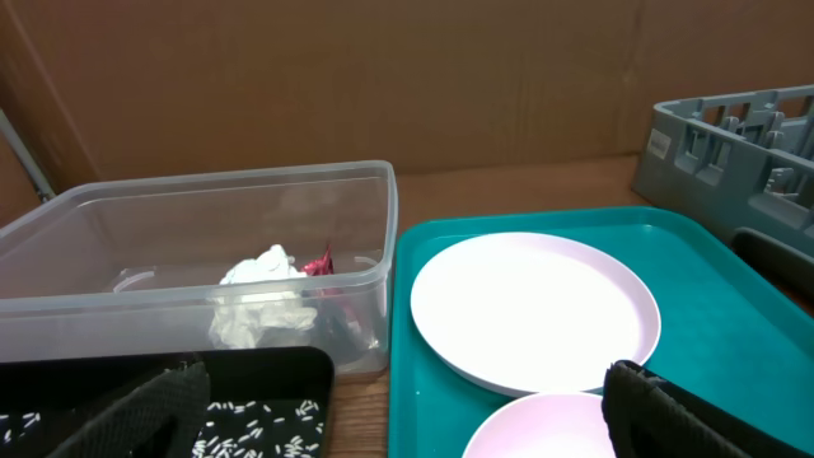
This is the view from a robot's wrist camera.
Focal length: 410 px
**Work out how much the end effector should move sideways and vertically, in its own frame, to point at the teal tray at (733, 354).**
The in-plane displacement from the gripper axis to the teal tray at (733, 354) amounts to 23.1 centimeters to the right and 13.4 centimeters down.

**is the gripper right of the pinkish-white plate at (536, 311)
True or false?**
false

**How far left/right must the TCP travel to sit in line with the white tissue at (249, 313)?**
It's 9.6 centimeters to the left.

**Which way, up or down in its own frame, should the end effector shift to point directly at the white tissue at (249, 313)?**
In the tool frame, the vertical direction toward the white tissue at (249, 313) is down.

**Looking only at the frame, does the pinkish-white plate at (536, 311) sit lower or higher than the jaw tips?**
The pinkish-white plate at (536, 311) is higher in the frame.

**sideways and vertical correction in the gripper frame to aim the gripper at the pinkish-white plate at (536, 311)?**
Move 10.5 centimeters to the right and 13.5 centimeters down.

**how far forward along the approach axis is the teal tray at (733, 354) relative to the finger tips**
15.2 centimeters.

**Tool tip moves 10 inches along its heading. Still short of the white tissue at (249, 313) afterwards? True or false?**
false

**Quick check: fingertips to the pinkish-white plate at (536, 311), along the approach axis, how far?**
Approximately 20.4 centimeters.

